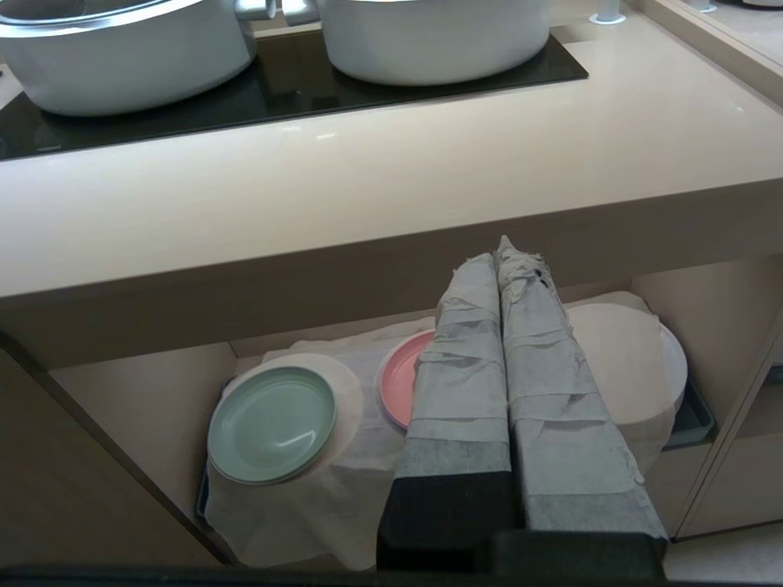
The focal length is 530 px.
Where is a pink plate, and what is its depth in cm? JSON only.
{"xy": [399, 364], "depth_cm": 84.2}
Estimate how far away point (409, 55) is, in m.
0.616
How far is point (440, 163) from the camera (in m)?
0.517
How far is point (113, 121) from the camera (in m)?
0.670
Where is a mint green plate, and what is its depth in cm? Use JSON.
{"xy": [272, 425], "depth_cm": 78.3}
